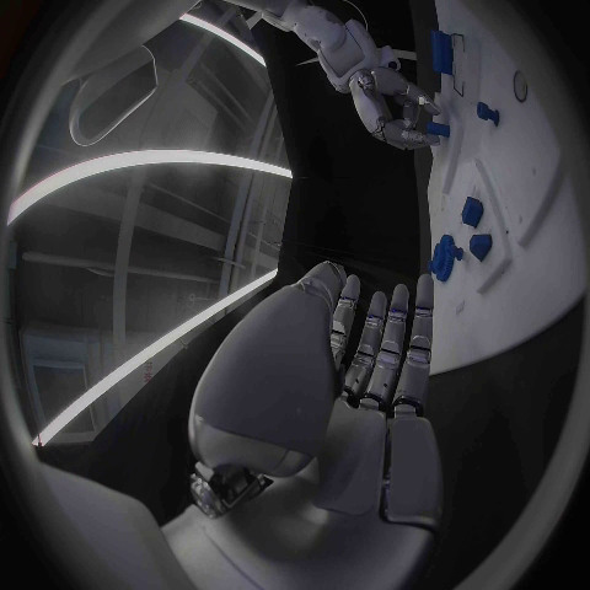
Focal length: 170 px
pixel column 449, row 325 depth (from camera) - 0.14m.
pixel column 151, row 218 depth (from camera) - 1.32m.
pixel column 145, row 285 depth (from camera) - 1.58m.
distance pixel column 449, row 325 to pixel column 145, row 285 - 2.50m.
